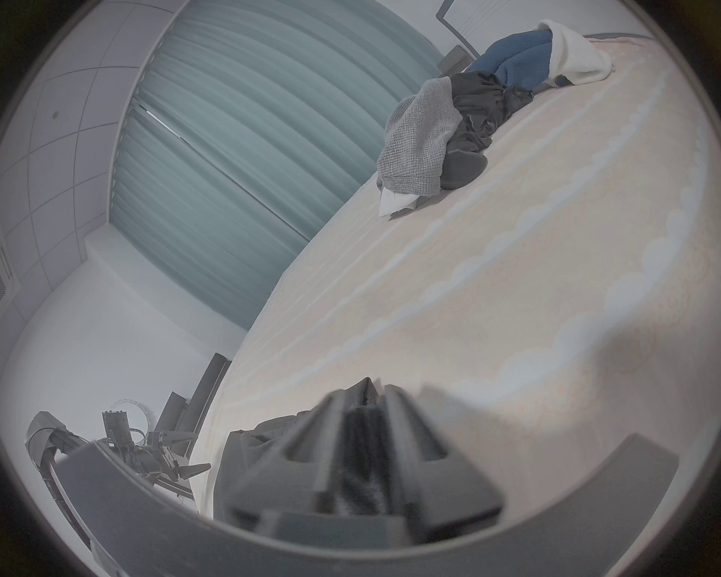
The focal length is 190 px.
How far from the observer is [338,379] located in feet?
0.52

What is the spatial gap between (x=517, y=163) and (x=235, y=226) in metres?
1.90

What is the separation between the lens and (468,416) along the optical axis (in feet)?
0.23

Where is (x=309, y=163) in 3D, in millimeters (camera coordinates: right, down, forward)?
(-361, -887, 1217)

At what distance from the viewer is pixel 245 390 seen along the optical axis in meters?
0.38

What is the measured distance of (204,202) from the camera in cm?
134.5

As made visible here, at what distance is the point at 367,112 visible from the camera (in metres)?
1.01

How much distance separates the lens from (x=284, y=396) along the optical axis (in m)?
0.22

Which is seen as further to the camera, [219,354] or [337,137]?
[219,354]

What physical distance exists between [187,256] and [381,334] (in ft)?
7.89

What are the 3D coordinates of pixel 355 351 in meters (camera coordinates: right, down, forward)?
(-0.004, 0.055, 0.167)

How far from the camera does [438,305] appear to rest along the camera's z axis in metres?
0.13

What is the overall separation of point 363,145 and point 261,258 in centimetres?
127.9

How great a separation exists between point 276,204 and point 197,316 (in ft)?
5.55

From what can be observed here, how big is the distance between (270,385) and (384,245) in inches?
10.98

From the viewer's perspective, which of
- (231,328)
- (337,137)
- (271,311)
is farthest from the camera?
(231,328)

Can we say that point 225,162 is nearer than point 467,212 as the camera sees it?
No

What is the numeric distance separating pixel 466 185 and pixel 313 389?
272 mm

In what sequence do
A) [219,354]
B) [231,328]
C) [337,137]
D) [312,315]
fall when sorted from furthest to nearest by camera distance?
[231,328] → [219,354] → [337,137] → [312,315]

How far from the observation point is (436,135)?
0.596ft

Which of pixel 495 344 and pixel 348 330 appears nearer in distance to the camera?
pixel 495 344

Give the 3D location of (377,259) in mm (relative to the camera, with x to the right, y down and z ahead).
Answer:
(23, -37, 248)

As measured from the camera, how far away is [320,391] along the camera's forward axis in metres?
0.17
